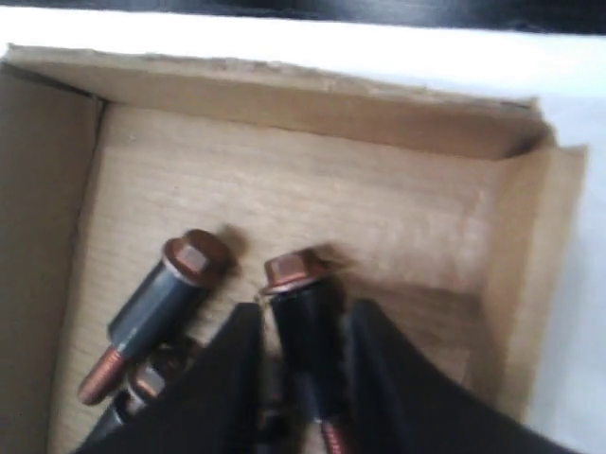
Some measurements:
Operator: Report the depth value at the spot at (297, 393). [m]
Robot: Estimated at 0.13 m.
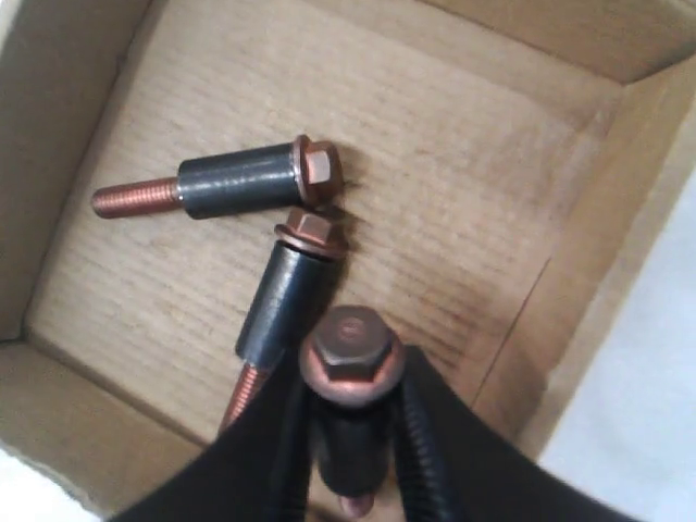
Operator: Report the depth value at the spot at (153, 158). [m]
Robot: Estimated at 0.17 m.
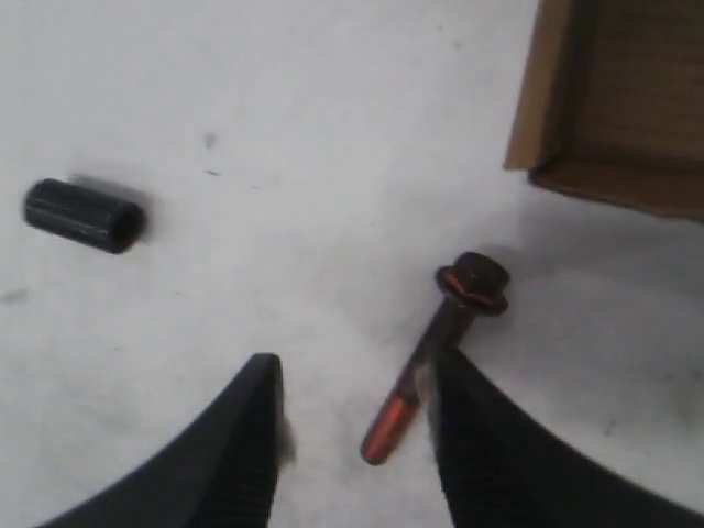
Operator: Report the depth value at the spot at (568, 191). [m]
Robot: Estimated at 0.10 m.
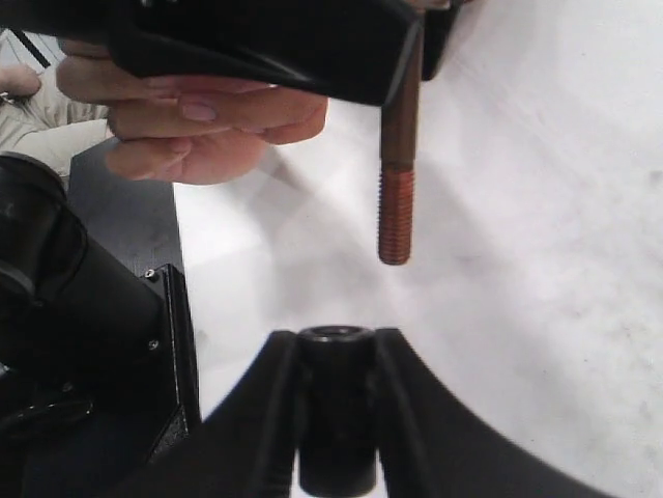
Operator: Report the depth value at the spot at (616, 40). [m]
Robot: Estimated at 0.42 m.
